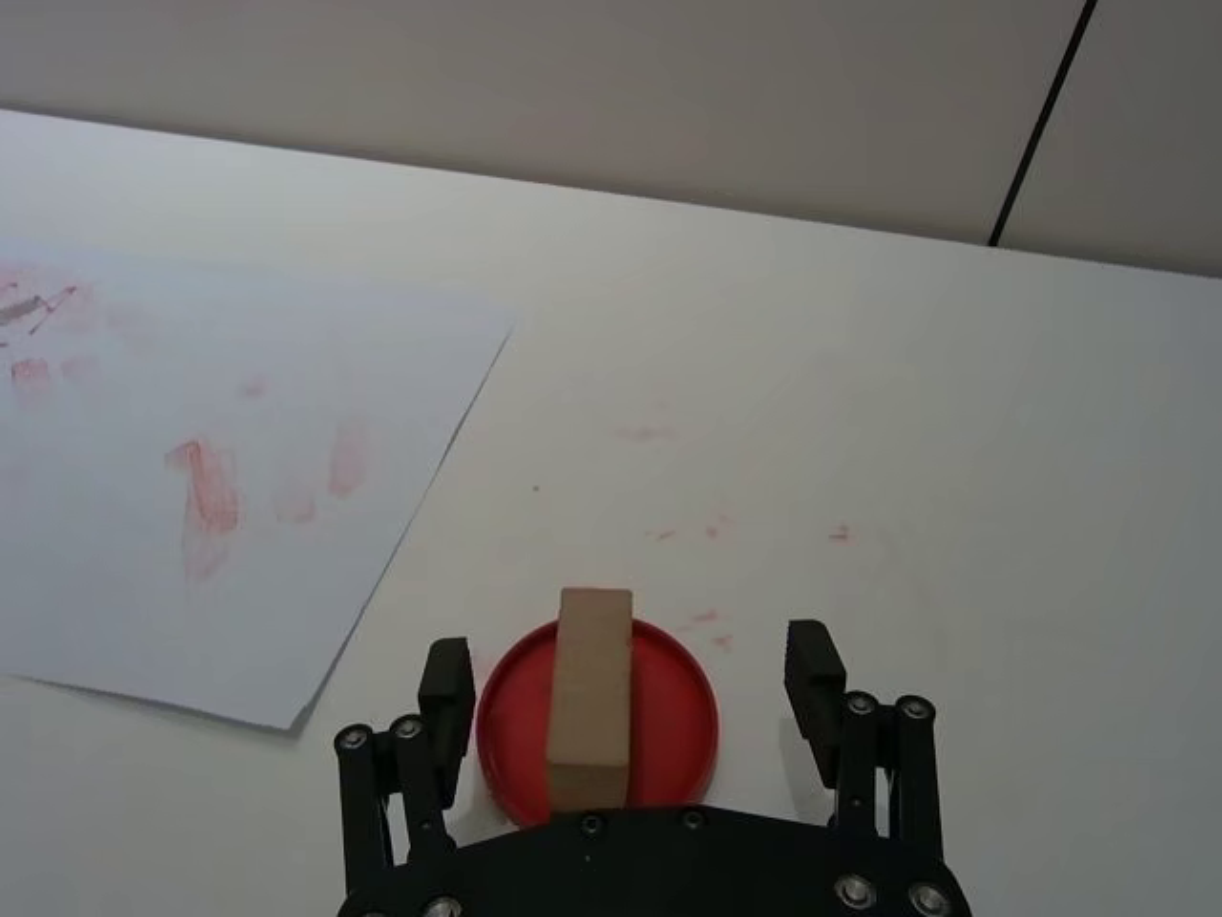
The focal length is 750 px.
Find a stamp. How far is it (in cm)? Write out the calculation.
Position in the image: (594, 698)
Edge pixels: (551, 699), (631, 700)
Size in the image = √((631 − 551)² + (700 − 699)²) = 80 px
Actual size ≈ 2.0 cm
Depth = focal length × actual size / size in the image = 750 × 2.0 / 80 = 18.8 cm
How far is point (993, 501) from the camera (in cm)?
27.6
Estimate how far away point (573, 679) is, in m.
0.19
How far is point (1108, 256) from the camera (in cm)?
39.2
